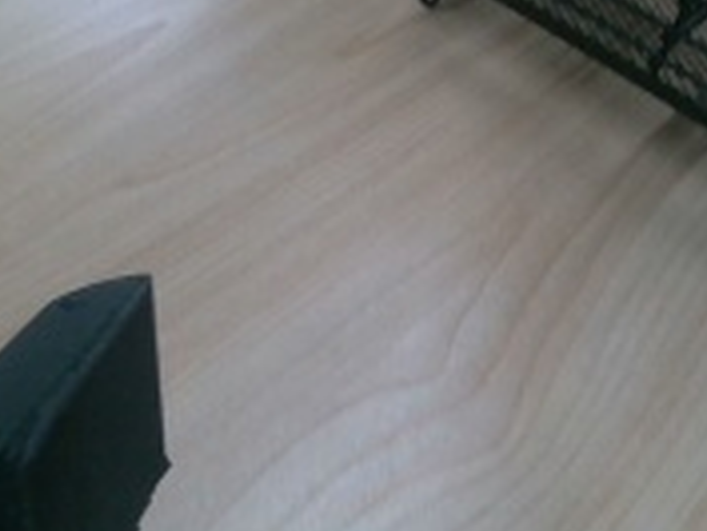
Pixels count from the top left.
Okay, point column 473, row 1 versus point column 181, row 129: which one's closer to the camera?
I'd say point column 181, row 129.

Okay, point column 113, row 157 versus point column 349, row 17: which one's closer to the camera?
I'd say point column 113, row 157.

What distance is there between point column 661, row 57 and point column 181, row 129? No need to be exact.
Somewhere around 15 cm.

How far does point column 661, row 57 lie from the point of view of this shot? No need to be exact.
Looks like 26 cm.

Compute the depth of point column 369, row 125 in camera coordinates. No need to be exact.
That's 29 cm.

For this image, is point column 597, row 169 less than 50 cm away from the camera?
yes

